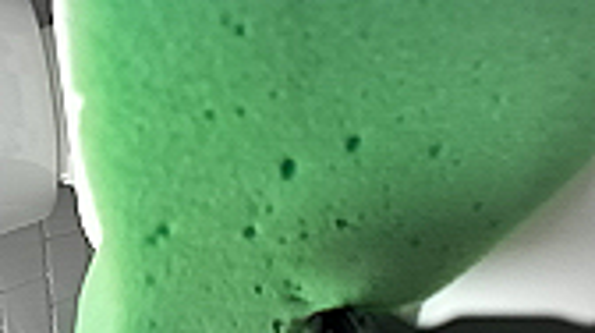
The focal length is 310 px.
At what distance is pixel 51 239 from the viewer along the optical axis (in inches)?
24.51

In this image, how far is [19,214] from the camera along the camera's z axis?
1.388 feet

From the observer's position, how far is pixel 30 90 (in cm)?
37.3

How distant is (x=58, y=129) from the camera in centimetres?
41.6

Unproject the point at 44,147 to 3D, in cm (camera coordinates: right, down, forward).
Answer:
(-32.2, -2.9, 40.4)

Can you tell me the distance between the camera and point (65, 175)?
0.438 meters

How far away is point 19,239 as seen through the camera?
57.8 cm

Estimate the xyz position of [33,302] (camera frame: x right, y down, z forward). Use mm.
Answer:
(-524, 274, 630)

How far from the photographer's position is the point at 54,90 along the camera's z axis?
1.302 ft

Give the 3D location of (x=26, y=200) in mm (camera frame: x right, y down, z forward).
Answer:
(-358, 42, 418)

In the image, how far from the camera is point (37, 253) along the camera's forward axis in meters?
0.609

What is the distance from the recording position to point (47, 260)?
24.75 inches

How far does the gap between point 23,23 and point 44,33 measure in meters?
0.021
